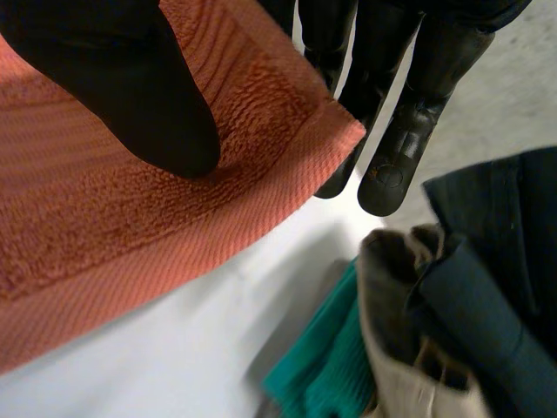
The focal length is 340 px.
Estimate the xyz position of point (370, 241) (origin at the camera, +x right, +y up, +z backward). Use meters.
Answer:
(0.070, -0.026, -0.254)

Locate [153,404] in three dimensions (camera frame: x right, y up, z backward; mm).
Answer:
(-57, -93, -159)

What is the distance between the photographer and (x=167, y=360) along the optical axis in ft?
0.566

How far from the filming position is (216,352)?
0.646 ft

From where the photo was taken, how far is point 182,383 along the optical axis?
173 millimetres

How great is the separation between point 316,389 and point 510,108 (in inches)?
18.86

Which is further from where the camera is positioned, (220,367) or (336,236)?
(336,236)

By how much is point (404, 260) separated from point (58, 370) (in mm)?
208

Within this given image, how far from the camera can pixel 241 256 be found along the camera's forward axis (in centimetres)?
24.5

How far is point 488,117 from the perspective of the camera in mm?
480

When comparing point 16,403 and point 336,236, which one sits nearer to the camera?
point 16,403

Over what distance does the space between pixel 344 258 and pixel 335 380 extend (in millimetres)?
218

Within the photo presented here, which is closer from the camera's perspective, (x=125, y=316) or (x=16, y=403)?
(x=16, y=403)

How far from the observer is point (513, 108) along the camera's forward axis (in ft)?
1.522

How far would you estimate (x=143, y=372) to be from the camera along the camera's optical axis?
0.527 ft

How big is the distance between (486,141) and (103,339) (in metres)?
0.532

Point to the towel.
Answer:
(131, 219)

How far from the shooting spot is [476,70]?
0.469 meters
